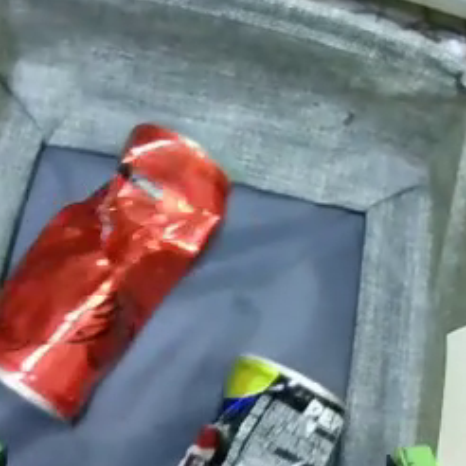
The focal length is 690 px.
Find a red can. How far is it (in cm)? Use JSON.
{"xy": [116, 250], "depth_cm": 26.6}
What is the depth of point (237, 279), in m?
0.316
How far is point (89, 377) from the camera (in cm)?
26.6
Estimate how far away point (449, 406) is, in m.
0.249
